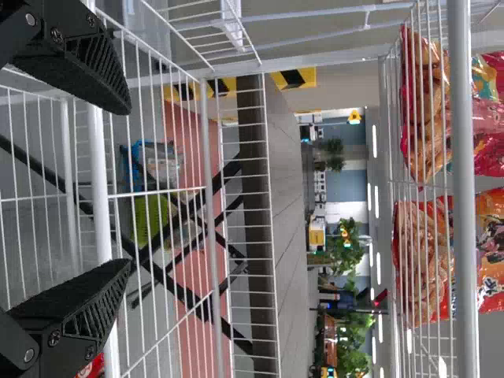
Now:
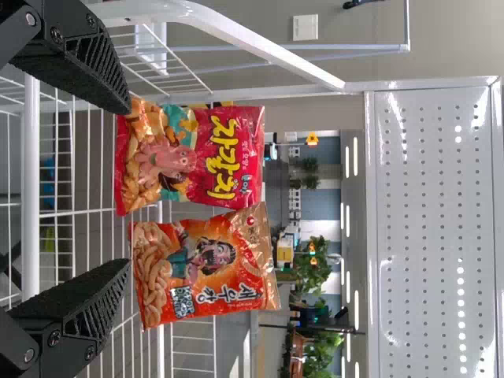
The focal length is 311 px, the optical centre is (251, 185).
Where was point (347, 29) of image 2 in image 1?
out of view
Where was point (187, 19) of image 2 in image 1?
out of view
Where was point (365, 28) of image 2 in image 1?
out of view
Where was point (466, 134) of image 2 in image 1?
out of view
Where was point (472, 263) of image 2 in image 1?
out of view
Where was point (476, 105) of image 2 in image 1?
out of view
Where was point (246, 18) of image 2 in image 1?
out of view
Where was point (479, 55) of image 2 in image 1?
out of view
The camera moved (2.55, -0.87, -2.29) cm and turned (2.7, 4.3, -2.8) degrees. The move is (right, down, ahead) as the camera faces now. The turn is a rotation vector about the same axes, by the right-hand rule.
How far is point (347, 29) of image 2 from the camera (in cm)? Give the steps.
Match in image 1: out of view, so can't triangulate
Estimated depth ≈ 142.9 cm
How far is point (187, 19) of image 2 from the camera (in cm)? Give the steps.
Match in image 1: out of view, so can't triangulate
Estimated depth ≈ 27.6 cm
